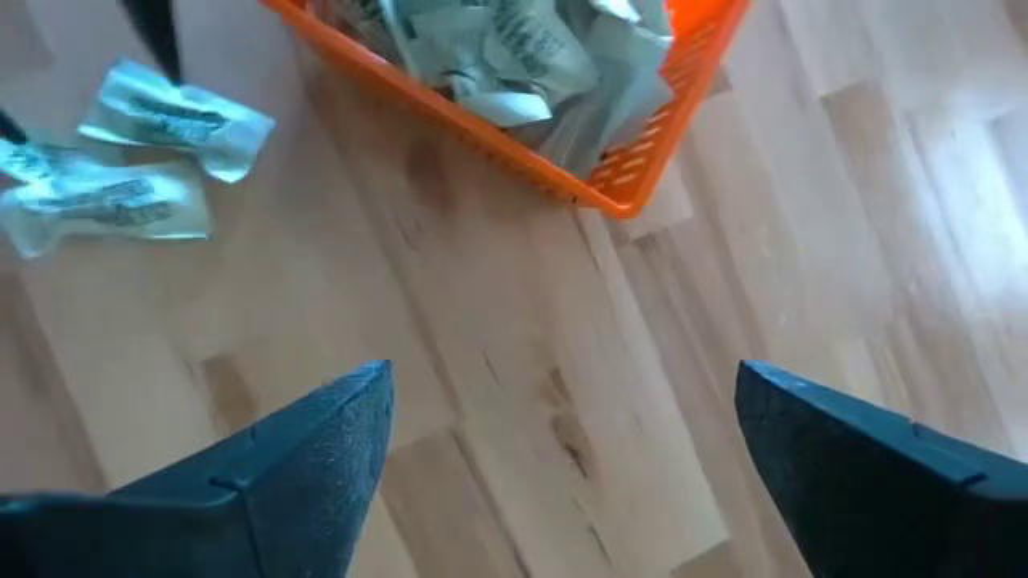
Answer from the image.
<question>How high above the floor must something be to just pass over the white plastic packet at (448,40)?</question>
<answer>It reaches 5.5 centimetres.</answer>
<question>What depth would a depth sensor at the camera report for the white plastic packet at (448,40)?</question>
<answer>17.5 centimetres from the camera.</answer>
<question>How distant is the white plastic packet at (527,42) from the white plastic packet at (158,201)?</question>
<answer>About 14.8 centimetres apart.</answer>
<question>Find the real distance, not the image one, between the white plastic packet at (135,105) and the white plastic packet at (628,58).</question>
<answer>About 18.8 centimetres.</answer>
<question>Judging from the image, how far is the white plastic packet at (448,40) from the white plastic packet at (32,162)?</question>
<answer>Roughly 15.9 centimetres in a straight line.</answer>
